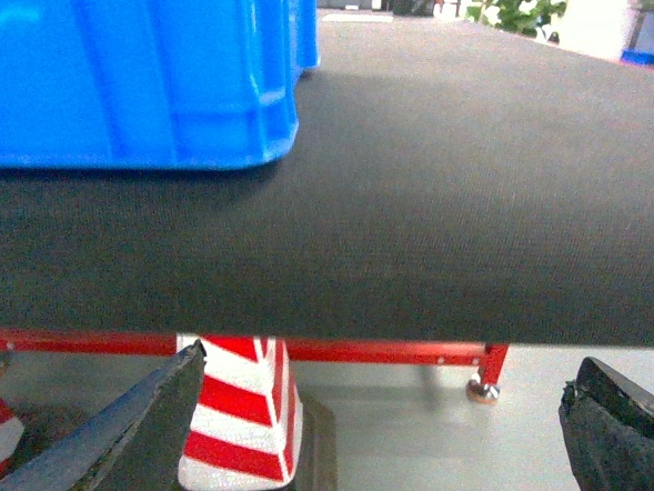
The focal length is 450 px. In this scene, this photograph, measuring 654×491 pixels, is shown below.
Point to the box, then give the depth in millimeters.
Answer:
(131, 74), 181 millimeters

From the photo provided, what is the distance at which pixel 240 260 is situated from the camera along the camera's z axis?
0.194m

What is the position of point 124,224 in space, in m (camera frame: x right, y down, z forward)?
(-0.090, -0.009, 0.201)

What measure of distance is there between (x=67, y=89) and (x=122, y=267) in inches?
3.01

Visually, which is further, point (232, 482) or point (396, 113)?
point (232, 482)

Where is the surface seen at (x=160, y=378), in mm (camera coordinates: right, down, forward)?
(-32, 26, 86)

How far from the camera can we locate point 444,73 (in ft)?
1.634

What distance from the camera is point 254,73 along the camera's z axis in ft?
0.614

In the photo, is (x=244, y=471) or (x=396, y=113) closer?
(x=396, y=113)

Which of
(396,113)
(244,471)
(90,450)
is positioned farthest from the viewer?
(244,471)

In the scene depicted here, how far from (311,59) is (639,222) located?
34.4cm

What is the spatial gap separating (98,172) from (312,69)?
12.72 inches

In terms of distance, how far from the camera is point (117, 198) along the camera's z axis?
209 mm

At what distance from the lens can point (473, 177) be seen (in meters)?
0.232

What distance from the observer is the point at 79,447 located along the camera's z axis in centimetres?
6.9

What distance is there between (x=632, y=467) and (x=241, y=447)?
771 millimetres

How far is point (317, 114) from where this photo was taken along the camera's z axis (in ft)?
1.080

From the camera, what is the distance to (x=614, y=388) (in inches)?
3.30
